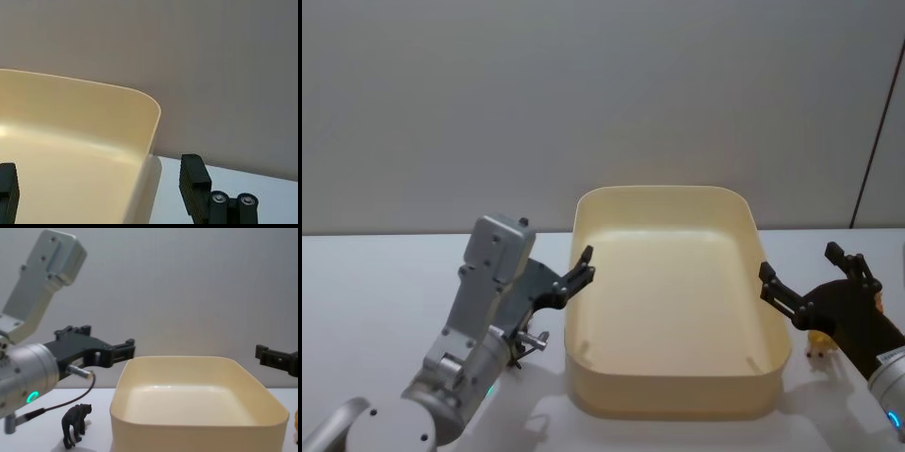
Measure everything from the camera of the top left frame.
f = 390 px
### Say how far the surface at (297, 2) is from the surface at (149, 2). Roughly is fine.
14 centimeters

### How far does the surface at (30, 14) lie from the point of view of this shot? Roughly is fine.
42 centimeters

### Need depth of the surface at (21, 76) from the camera. Roughly is fine.
44 centimeters

### what depth is the surface at (297, 2) at
Roughly is fine.
38 centimeters

### Range to the surface at (163, 74)? Roughly is fine.
43 centimeters

### What's the range from the camera to the surface at (194, 9)? Roughly is fine.
39 centimeters

